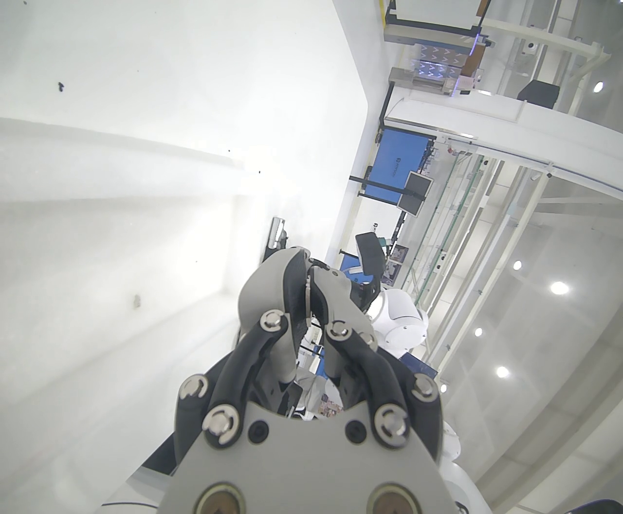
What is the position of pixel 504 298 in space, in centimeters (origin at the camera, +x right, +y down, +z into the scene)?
(388.6, 60.9, 442.5)

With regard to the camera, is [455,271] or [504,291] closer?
[504,291]

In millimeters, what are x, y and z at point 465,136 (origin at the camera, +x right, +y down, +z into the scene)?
(2424, -2022, 3440)

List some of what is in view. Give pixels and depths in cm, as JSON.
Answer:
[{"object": "key", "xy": [307, 298], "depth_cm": 12.1}]

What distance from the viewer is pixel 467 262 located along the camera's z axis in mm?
5111

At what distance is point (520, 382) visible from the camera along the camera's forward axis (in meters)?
3.79

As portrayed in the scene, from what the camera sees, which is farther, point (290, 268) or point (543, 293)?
point (543, 293)

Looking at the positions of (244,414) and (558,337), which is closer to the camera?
(244,414)

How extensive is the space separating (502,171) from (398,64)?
2.90m

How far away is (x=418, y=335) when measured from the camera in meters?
0.40

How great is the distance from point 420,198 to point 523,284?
3605 millimetres

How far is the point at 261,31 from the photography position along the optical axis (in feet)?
0.66

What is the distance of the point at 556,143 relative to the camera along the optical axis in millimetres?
2968

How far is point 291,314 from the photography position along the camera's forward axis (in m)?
0.11

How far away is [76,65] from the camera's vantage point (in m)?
0.10

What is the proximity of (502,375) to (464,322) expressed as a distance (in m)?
1.15

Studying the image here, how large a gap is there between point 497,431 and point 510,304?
2332 mm

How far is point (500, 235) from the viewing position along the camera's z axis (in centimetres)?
442.1
